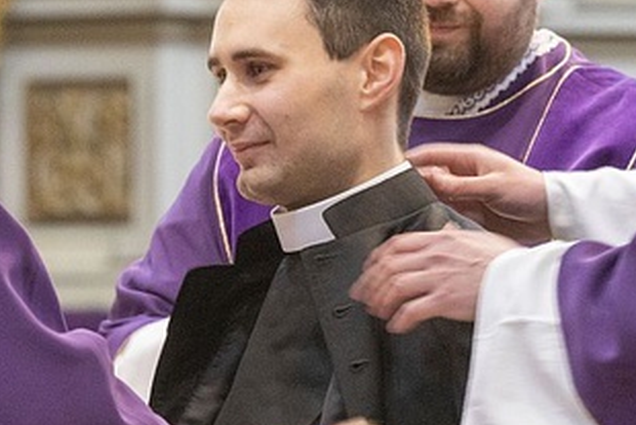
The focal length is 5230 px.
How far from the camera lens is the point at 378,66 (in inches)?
260

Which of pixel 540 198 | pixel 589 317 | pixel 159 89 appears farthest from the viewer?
pixel 159 89

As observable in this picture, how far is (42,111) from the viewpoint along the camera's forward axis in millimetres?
15940

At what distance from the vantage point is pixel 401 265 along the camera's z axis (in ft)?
19.8

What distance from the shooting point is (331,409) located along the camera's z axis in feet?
20.8

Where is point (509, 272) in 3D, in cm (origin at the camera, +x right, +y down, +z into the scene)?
(22, 7, 594)

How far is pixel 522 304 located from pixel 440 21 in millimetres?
1699

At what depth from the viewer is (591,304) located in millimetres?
5780

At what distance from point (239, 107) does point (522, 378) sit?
0.82m

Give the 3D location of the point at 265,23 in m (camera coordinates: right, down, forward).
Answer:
(-0.07, -0.24, 6.58)

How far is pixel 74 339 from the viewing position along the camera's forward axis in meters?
5.74

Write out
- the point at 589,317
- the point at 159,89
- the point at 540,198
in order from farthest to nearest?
the point at 159,89
the point at 540,198
the point at 589,317

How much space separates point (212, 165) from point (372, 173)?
119cm

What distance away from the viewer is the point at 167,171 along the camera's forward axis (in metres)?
15.6

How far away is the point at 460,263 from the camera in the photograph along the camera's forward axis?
19.8ft

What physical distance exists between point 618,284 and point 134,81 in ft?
32.9

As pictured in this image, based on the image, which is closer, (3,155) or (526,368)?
(526,368)

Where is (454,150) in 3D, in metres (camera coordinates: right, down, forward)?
(0.18, -0.08, 6.87)

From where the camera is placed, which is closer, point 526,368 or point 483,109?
point 526,368

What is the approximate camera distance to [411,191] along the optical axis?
257 inches

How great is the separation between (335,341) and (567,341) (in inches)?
24.4

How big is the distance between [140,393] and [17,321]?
1.60 m

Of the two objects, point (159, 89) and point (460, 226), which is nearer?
point (460, 226)
